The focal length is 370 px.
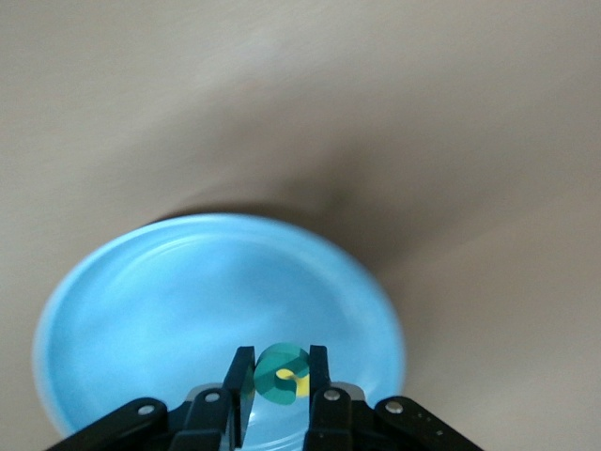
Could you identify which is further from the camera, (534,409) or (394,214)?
(534,409)

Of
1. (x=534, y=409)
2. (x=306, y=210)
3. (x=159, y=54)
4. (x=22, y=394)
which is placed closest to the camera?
(x=159, y=54)

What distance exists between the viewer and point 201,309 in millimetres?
208

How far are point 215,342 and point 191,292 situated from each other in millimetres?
35

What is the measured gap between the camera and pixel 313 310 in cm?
21.2

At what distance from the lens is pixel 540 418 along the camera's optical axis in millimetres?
261

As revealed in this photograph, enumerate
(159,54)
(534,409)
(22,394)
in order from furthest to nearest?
(534,409)
(22,394)
(159,54)

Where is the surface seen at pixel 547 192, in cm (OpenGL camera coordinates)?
(13.8, 2.1, -20.4)

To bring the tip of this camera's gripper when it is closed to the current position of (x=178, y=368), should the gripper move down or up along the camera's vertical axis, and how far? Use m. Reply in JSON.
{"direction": "down", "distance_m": 0.022}

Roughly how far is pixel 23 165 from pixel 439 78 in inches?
8.31

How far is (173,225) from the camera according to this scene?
0.557 feet

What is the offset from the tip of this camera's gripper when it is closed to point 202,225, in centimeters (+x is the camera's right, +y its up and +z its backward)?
(-3.8, 6.4, -1.0)

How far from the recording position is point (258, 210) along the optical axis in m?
0.195

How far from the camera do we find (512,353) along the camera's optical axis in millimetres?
240

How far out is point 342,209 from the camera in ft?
0.651

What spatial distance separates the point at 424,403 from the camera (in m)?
0.249

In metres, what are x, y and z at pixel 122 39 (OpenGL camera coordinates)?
(-0.082, 0.086, -0.164)

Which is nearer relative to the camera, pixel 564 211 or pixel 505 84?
pixel 505 84

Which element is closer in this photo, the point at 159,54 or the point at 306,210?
the point at 159,54

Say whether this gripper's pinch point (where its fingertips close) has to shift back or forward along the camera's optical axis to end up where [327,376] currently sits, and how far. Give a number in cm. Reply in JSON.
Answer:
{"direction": "back", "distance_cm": 3.1}

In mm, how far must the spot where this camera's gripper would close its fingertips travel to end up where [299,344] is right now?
56

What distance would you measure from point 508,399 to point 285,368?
0.196 m

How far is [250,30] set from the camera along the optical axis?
6.55 inches

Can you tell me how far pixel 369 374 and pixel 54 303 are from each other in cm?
17.7

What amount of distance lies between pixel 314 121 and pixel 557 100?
127mm

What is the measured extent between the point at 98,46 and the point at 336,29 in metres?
0.109

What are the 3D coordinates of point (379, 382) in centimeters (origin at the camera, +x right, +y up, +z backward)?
(4.6, -9.2, -21.7)
